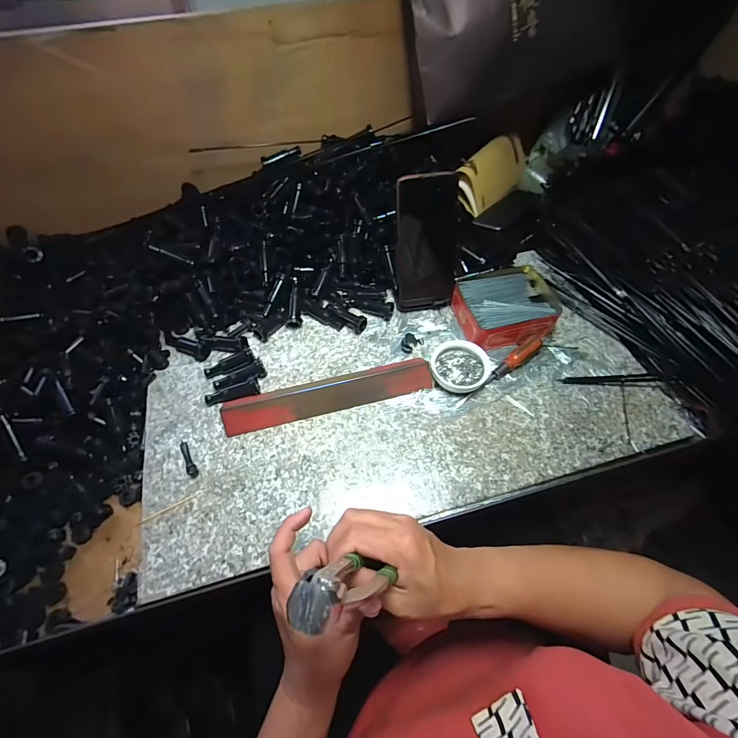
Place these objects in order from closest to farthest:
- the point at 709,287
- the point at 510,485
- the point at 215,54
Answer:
1. the point at 510,485
2. the point at 709,287
3. the point at 215,54

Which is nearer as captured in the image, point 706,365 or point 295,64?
point 706,365

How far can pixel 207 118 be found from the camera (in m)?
0.577

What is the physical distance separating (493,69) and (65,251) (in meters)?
0.725

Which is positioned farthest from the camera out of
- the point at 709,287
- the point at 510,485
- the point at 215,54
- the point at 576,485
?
the point at 576,485

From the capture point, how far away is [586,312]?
552mm

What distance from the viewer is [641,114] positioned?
0.650 metres

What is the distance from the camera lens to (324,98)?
0.585 meters

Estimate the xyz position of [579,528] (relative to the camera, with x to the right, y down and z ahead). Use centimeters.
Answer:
(48.4, 36.8, 85.5)

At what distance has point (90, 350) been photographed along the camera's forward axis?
0.490 metres

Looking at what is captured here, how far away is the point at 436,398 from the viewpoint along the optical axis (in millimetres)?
478

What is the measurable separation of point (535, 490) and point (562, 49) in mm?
715

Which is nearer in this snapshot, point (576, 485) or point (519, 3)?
point (519, 3)

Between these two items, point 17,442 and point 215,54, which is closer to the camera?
point 17,442

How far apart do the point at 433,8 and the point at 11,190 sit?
0.680m

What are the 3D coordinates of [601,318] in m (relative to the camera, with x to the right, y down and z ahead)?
(0.338, -0.073, 0.542)

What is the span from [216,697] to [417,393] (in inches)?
39.53

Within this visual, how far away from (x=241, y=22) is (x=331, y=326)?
1.381ft

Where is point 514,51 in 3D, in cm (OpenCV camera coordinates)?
(19.8, -43.3, 50.7)

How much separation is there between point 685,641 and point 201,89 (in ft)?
2.664

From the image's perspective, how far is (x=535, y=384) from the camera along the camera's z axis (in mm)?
490

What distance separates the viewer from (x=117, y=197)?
2.106 feet

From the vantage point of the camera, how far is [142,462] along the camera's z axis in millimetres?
439
